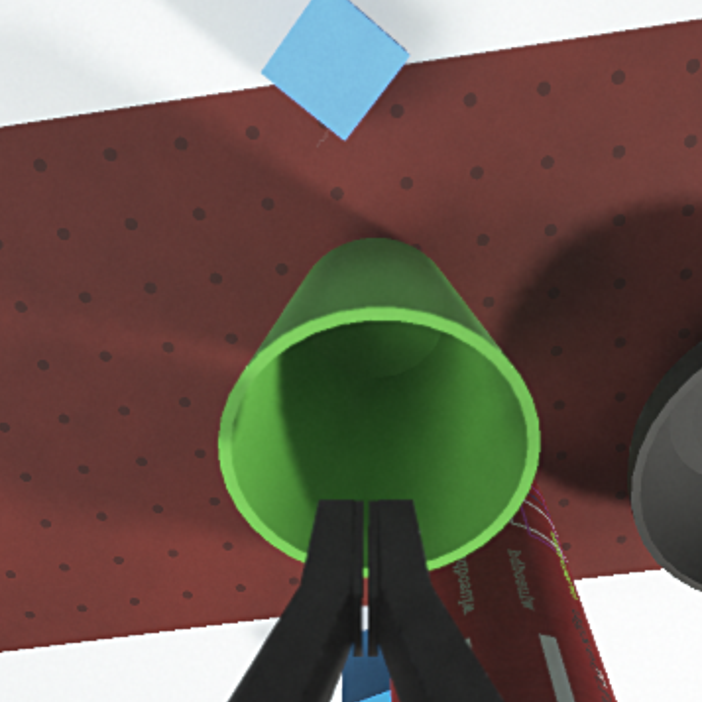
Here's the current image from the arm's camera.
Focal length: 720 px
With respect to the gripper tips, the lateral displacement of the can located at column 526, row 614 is 4.5 centimeters right.
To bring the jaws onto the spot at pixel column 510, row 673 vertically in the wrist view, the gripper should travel 5.6 centimeters down.
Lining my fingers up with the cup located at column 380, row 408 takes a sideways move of 0.5 centimeters right.
